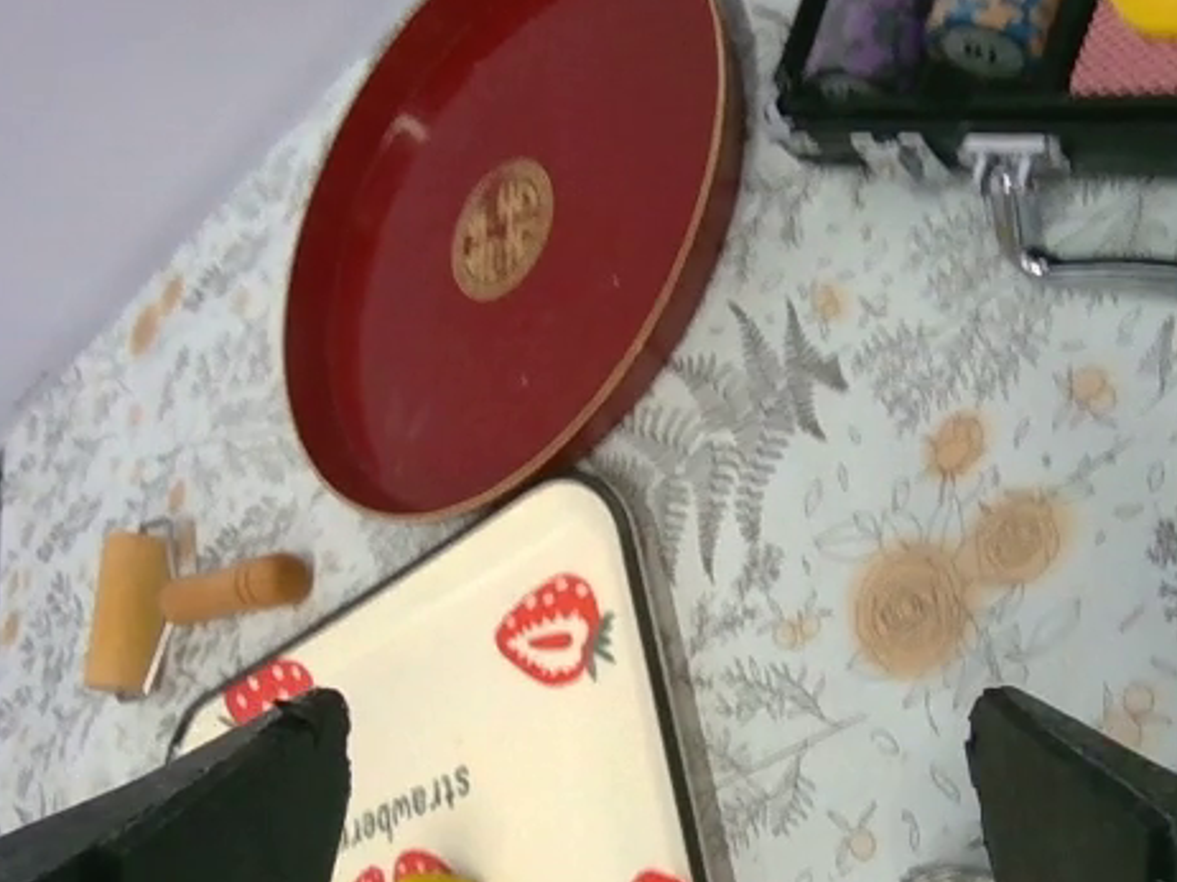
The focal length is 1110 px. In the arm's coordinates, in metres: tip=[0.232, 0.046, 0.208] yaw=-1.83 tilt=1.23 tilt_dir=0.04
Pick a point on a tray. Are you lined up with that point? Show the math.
Tray: pixel (492, 666)
Going straight down, the gripper lands at: (1140, 779)
Gap right in the image ≈ -0.264 m
Gap up in the image ≈ 0.058 m
Image right, in the arm's axes = (cos(yaw), sin(yaw)) = (cos(-1.83), sin(-1.83)) = (-0.256, -0.967)
Image up, in the arm's axes = (-sin(yaw), cos(yaw)) = (0.967, -0.256)
Move = gap right × image right + gap up × image up = -0.264 × (-0.256, -0.967) + 0.058 × (0.967, -0.256) = (0.124, 0.240) m
Target = tip + move = (0.232, 0.046) + (0.124, 0.240) = (0.356, 0.286) m
Distance to move = √(0.124² + 0.240²) = 0.270 m
Lined up (within 0.02 m)? 0.270 ≥ 0.02, so no
